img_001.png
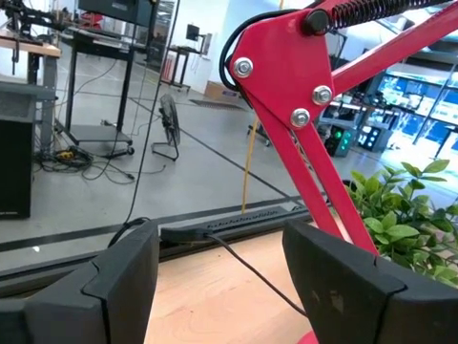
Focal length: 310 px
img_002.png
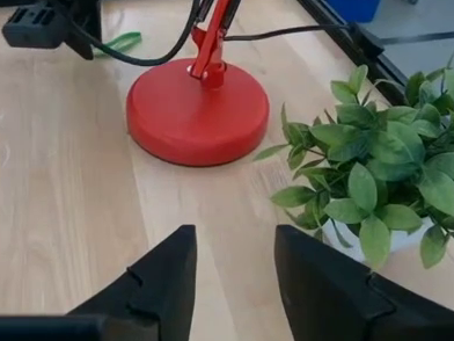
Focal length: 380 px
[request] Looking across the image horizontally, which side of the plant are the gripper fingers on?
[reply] Left
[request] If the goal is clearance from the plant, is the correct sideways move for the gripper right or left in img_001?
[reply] Left
